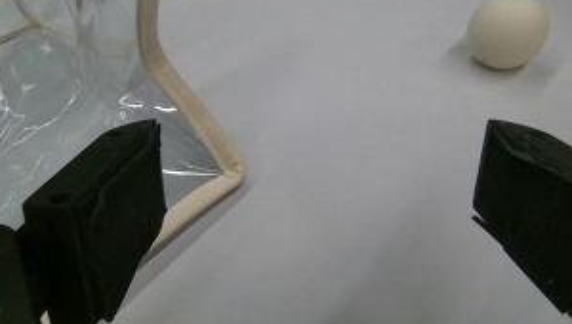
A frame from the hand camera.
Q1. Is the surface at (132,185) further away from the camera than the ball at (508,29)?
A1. No

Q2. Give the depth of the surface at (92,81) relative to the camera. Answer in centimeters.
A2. 25.7 cm.

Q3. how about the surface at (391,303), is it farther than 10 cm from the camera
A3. Yes

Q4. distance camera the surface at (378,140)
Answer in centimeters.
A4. 20.2 cm.

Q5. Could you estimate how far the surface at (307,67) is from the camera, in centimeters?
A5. Roughly 24.8 cm.

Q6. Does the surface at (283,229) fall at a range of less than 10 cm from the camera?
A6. No

